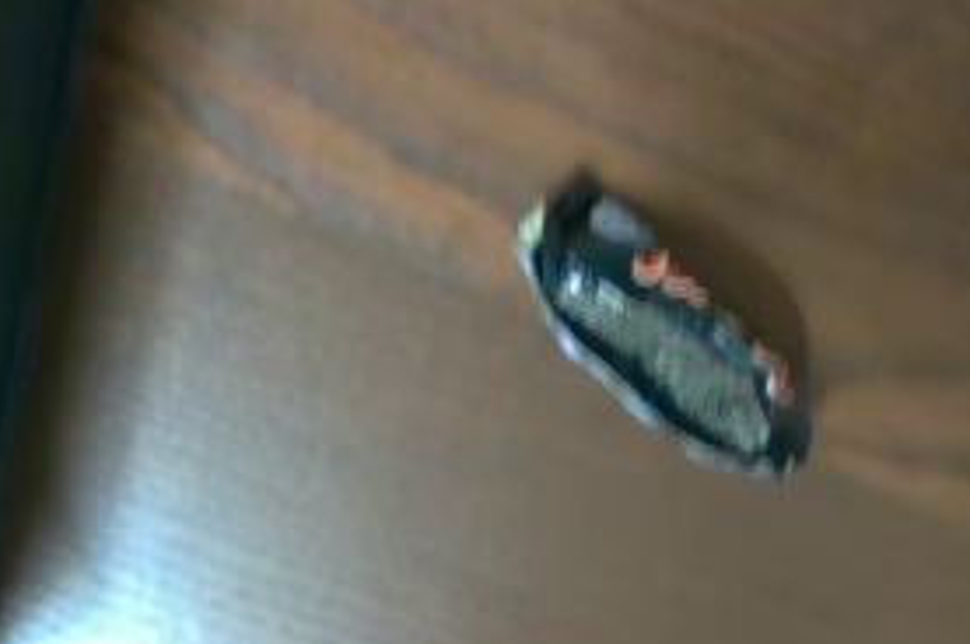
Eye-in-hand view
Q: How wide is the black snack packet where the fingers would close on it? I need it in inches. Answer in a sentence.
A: I'd put it at 1.3 inches.
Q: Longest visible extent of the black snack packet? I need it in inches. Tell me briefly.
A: close to 3.2 inches
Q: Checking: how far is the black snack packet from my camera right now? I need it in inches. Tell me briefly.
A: Depth: 10.0 inches.
